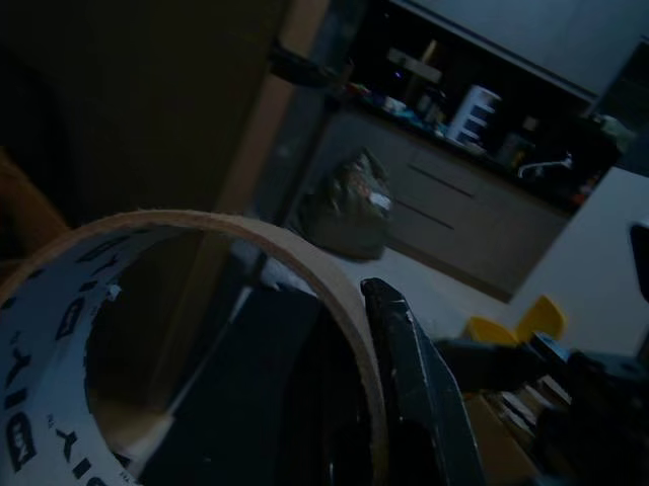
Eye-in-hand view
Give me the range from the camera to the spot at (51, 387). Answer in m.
About 0.102 m.
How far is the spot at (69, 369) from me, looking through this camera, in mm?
Roughly 107 mm from the viewpoint.
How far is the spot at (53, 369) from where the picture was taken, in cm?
About 10.2 cm from the camera.
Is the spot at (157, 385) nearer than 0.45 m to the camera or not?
Nope
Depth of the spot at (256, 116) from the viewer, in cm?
Close to 70.2 cm.
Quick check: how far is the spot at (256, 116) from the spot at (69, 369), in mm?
Close to 646 mm.
